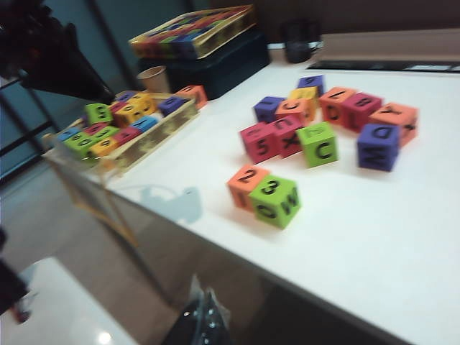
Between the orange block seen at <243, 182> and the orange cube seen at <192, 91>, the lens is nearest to the orange block.
